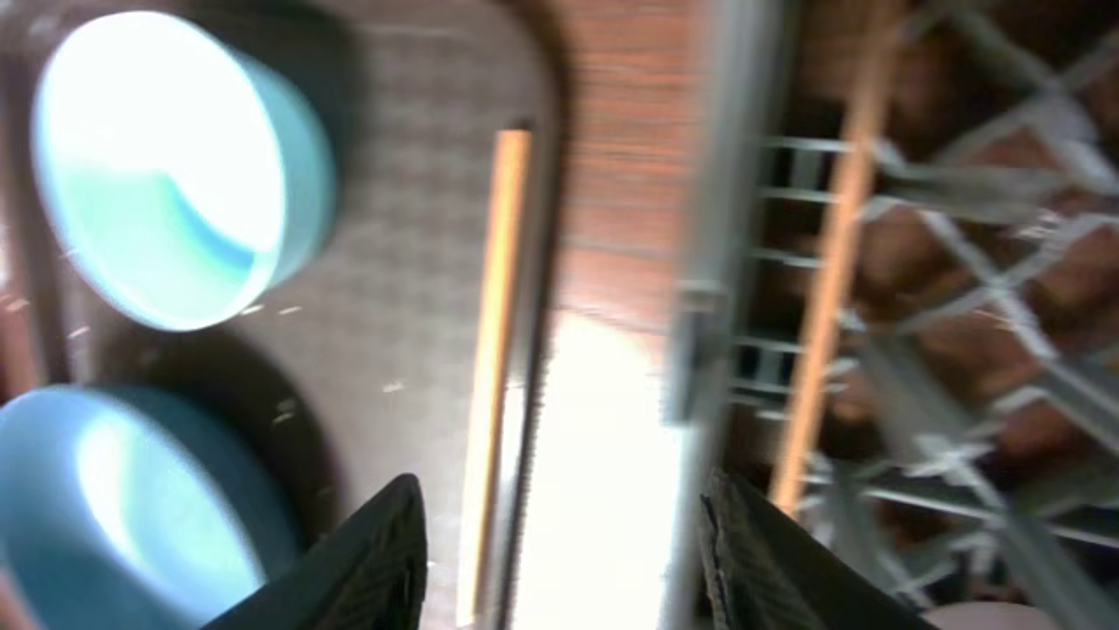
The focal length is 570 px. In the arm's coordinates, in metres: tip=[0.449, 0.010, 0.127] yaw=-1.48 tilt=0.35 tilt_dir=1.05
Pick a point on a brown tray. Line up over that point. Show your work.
Brown tray: at (336, 373)
Where the gripper would land: (657, 325)
Offset right in the picture ≈ -0.155 m
Offset up in the picture ≈ -0.036 m
Picture right, in the arm's axes = (cos(yaw), sin(yaw)) = (cos(-1.48), sin(-1.48)) = (0.091, -0.996)
Picture up, in the arm's axes = (-sin(yaw), cos(yaw)) = (0.996, 0.091)
Move = offset right × picture right + offset up × picture up = -0.155 × (0.091, -0.996) + (-0.036) × (0.996, 0.091) = (-0.050, 0.151) m
Target = tip + move = (0.449, 0.010) + (-0.050, 0.151) = (0.399, 0.161) m
Length of the move = √((-0.050)² + 0.151²) = 0.159 m
Lined up before the move (within 0.02 m)? 0.159 ≥ 0.02, so no
